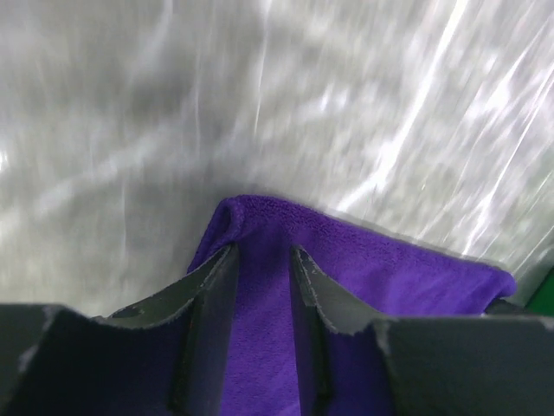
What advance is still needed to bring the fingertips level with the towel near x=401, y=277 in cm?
Approximately 2.5 cm.
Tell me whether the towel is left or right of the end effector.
Right.
